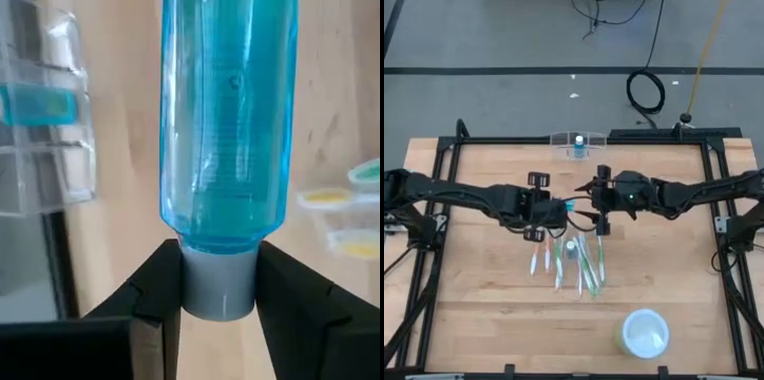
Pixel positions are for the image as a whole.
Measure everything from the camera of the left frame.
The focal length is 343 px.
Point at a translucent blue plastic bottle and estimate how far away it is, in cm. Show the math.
Position in the image: (228, 116)
Edges: (160, 158), (288, 161)
Size in the image = √((288 - 160)² + (161 - 158)²) = 128 px
True size ≈ 3.3 cm
Distance from the camera = focal length × true size / size in the image = 343 × 3.3 / 128 = 8.8 cm
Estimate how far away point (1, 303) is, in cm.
237.4
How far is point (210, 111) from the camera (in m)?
0.08
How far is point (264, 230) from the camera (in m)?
0.09
